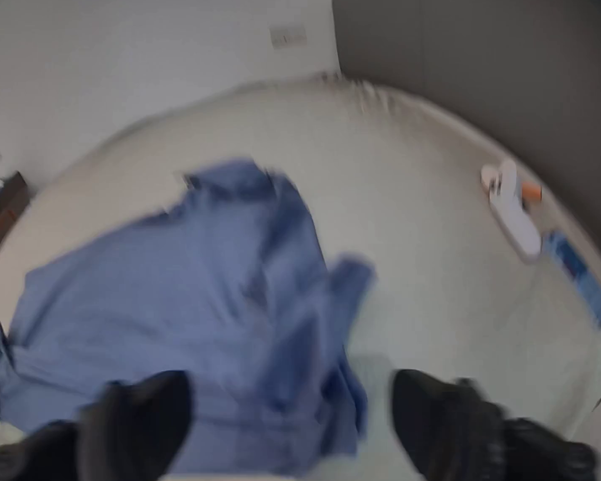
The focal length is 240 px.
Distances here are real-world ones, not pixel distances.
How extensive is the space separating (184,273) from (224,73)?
48.76 inches

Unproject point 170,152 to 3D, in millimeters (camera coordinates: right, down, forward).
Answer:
(-347, -247, 561)

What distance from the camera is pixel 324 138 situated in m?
0.46

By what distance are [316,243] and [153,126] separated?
112.3cm

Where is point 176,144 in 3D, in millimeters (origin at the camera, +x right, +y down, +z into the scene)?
(-354, -285, 598)

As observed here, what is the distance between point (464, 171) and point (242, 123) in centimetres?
56.0

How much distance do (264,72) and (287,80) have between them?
0.436 ft

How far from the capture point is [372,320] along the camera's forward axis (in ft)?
0.64

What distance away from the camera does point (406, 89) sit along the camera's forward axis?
2.073 ft

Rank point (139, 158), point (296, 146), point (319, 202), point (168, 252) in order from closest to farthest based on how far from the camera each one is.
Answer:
point (168, 252) < point (319, 202) < point (296, 146) < point (139, 158)

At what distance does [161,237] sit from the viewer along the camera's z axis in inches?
11.25

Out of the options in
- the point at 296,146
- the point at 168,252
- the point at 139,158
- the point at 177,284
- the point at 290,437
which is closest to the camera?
the point at 290,437

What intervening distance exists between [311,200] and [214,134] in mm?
437

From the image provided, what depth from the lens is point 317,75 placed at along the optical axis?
1.13 m

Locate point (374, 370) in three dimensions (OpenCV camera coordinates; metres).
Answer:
(0.060, 0.102, 0.166)

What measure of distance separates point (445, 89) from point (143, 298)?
756 mm

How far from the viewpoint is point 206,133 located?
24.09 inches

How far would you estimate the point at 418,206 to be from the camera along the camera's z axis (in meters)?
0.29

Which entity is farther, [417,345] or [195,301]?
[195,301]

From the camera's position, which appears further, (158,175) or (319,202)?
(158,175)

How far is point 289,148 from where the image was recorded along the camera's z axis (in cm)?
44.3

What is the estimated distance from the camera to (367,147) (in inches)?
16.37

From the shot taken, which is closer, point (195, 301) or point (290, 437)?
point (290, 437)
